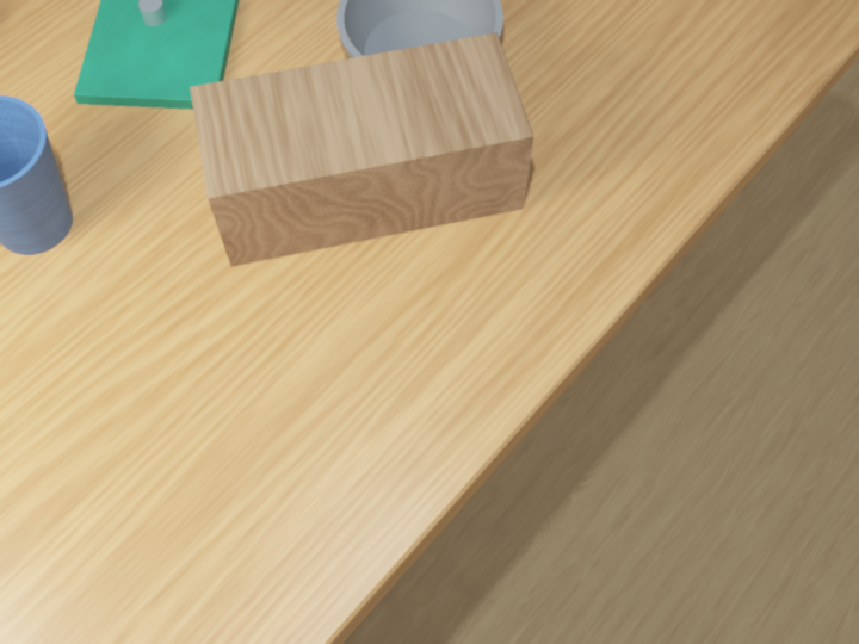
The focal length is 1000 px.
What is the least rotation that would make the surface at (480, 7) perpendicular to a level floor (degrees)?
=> 19°.
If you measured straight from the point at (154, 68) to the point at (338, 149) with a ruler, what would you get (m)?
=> 0.188 meters.
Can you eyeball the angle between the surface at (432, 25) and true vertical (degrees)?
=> 90°.
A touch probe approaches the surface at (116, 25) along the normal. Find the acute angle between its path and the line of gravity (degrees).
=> 0°.
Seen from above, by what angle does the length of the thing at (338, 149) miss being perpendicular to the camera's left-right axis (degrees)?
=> 77°.
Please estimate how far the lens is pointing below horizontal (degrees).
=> 62°.
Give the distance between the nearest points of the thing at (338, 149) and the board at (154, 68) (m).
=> 0.042 meters.
